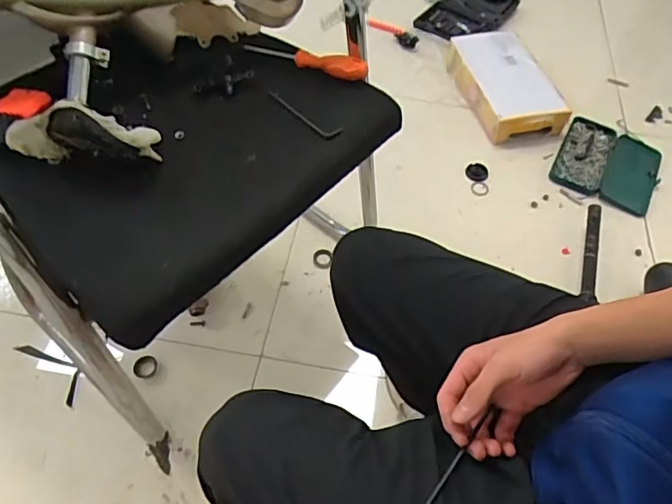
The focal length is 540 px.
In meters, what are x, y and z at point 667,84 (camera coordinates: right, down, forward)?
(0.982, -0.496, 1.537)

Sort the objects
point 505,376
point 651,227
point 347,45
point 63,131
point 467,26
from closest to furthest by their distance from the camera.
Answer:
1. point 505,376
2. point 63,131
3. point 347,45
4. point 651,227
5. point 467,26

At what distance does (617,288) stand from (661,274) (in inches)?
3.54

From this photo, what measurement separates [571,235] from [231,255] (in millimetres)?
881

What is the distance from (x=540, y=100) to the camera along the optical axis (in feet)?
4.408

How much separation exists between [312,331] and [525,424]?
616 millimetres

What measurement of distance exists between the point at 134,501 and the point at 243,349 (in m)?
0.296

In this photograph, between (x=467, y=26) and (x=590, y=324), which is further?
(x=467, y=26)

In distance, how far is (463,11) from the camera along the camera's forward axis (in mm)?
1627

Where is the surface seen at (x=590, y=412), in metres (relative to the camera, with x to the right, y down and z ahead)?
(0.163, 0.103, 0.340)

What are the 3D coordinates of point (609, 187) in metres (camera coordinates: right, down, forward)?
(0.666, -0.158, 1.275)

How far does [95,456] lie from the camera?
91.3 centimetres

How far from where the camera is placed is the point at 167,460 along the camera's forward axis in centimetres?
91.4

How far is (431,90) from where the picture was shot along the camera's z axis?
4.693 feet

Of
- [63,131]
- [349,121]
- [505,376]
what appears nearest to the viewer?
[505,376]

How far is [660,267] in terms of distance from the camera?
1070 mm

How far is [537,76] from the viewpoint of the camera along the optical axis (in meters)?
1.421

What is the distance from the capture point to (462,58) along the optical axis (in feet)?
4.706

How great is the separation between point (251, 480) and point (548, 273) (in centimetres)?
90.2

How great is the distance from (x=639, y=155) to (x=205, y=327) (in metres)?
1.148

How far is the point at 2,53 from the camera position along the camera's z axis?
801 millimetres

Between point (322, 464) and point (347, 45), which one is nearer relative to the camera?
point (322, 464)
